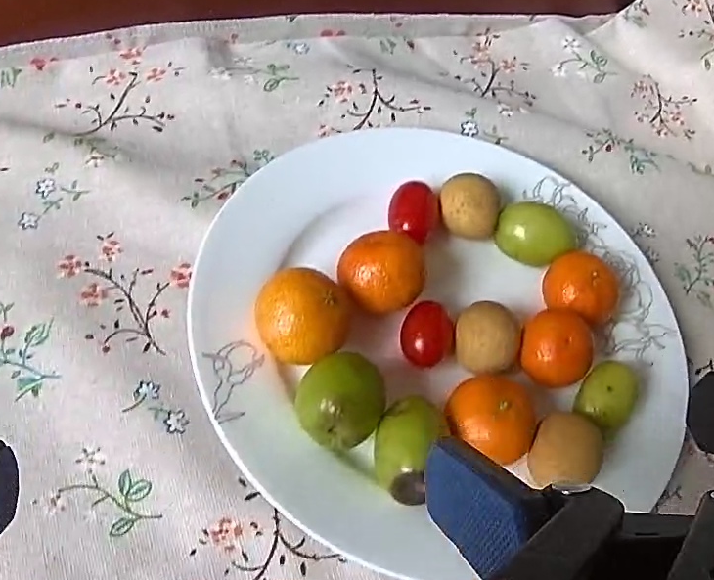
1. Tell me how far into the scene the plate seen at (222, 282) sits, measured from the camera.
Its depth is about 0.267 meters.
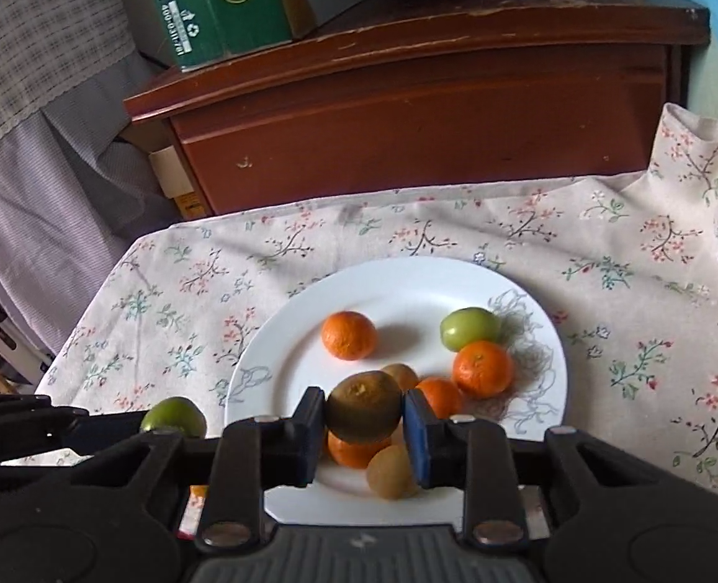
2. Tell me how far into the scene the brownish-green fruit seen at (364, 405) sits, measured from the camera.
Its depth is about 0.134 meters.
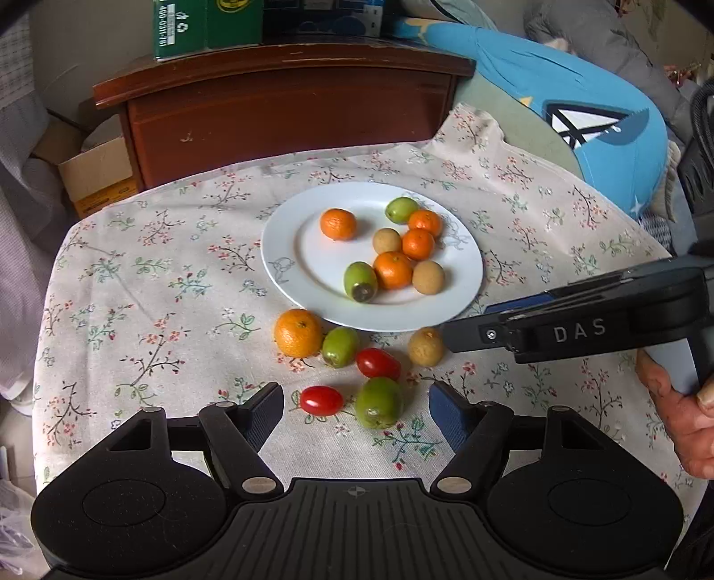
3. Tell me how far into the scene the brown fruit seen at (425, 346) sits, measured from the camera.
Its depth is about 0.223 meters.
